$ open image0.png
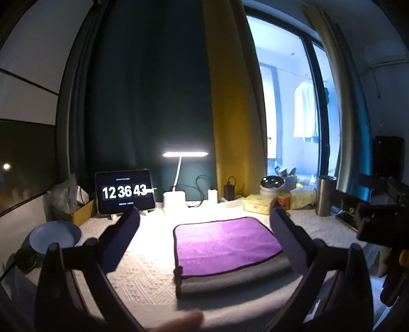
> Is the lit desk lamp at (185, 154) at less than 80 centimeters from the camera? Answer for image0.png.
yes
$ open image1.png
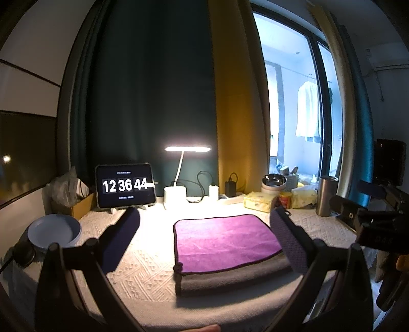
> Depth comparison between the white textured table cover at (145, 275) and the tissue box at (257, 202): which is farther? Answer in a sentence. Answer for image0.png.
The tissue box is farther.
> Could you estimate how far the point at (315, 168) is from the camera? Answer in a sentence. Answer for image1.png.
The point at (315, 168) sits about 206.4 centimeters away.
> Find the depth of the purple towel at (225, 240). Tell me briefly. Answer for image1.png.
Depth: 40.2 centimeters.
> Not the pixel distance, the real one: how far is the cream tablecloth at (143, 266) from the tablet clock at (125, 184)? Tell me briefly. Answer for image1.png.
Approximately 38.2 centimeters.
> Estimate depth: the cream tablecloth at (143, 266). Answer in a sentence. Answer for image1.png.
It's roughly 28.3 centimeters from the lens.
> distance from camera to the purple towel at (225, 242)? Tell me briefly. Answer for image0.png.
Depth: 40.6 centimeters.
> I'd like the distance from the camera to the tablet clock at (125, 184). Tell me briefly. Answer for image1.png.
Somewhere near 58.3 centimeters.
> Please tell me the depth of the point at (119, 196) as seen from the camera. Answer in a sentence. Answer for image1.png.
The depth is 55.4 centimeters.
